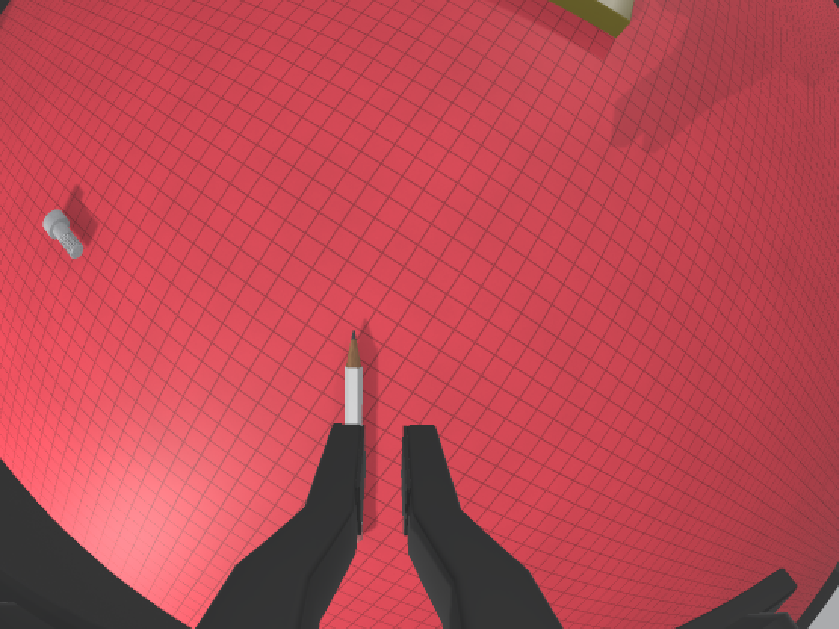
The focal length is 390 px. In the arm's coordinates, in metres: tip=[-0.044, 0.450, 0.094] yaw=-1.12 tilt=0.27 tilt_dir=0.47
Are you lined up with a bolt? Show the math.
Bolt: at (61, 232)
Going straight down, the gripper lands at: (385, 372)
Offset right in the picture ~ -0.186 m
Offset up in the picture ~ 0.065 m
Picture right, in the arm's axes = (cos(yaw), sin(yaw)) = (cos(-1.12), sin(-1.12)) = (0.436, -0.900)
Picture up, in the arm's axes = (-sin(yaw), cos(yaw)) = (0.900, 0.436)
Move = offset right * picture right + offset up * picture up = -0.186 * (0.436, -0.900) + 0.065 * (0.900, 0.436) = (-0.023, 0.196) m
Goal = tip + move = (-0.044, 0.450) + (-0.023, 0.196) = (-0.067, 0.646) m
Distance to move = sqrt((-0.023)**2 + 0.196**2) = 0.197 m
Lined up (within 0.02 m)? 0.197 >= 0.02, so no
